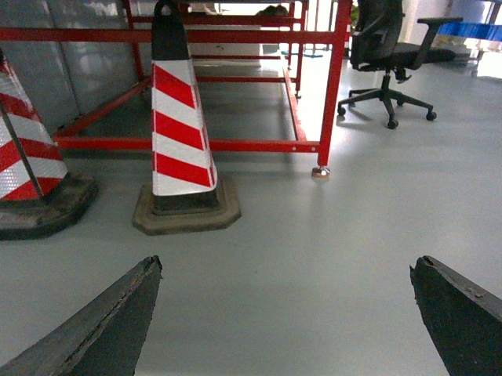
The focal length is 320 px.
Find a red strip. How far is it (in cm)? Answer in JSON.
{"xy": [166, 82], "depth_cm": 90.9}
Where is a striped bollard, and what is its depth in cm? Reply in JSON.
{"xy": [187, 200], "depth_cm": 106.1}
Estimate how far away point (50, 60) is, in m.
1.544
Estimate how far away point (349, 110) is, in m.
2.294
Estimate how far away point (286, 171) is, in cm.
142.0
